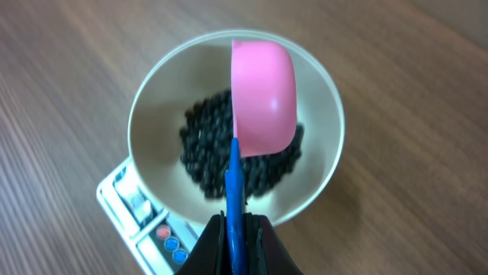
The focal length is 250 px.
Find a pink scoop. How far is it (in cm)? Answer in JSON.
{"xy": [263, 87], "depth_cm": 12.3}
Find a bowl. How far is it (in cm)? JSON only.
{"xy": [188, 76], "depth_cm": 23.8}
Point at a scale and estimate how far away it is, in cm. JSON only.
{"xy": [160, 237], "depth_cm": 24.4}
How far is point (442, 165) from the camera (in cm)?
26.8
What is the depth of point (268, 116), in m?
0.124
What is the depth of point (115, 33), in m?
0.363
